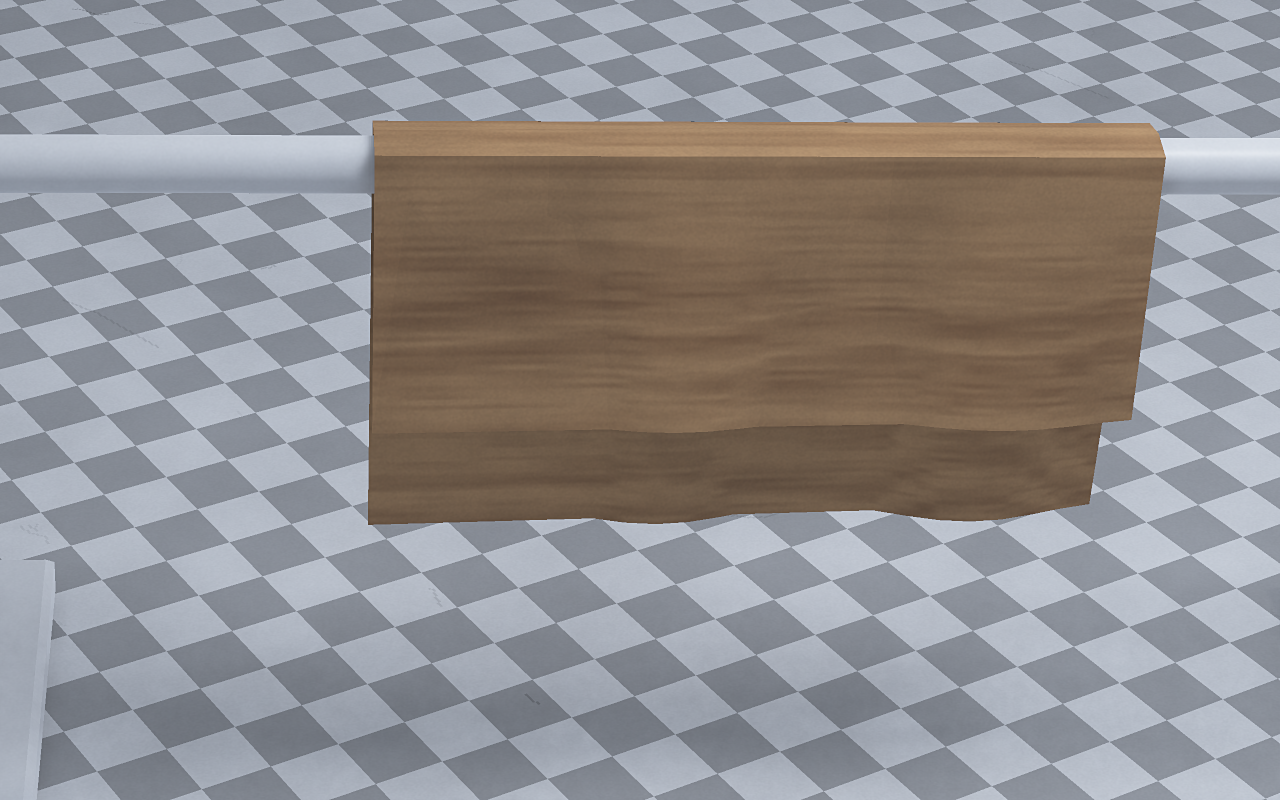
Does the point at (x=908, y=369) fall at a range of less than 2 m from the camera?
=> Yes
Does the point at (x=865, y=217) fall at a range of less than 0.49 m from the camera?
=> No
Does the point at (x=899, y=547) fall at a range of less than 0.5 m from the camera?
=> No
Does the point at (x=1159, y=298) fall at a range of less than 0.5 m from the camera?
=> No
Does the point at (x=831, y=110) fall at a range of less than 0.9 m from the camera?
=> No
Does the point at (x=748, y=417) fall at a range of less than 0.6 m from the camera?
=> No
